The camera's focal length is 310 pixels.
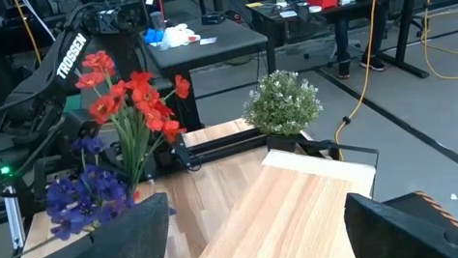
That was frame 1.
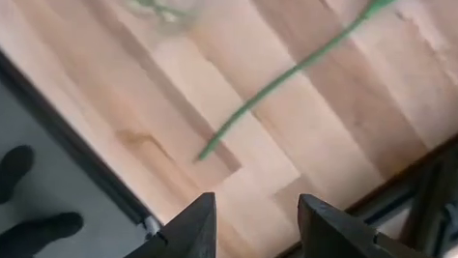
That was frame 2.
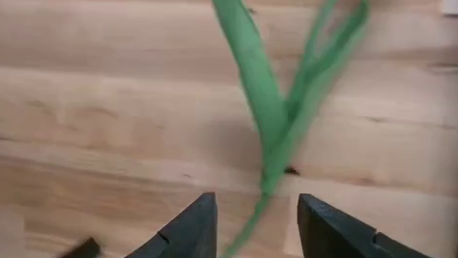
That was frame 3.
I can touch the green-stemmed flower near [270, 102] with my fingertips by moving 0.4 in to the right, 0.8 in up and 2.9 in forward.
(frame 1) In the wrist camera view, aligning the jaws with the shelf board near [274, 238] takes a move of 2.0 in to the right and 8.5 in down.
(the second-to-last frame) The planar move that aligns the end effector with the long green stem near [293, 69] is 1.5 in to the right and 1.1 in up.
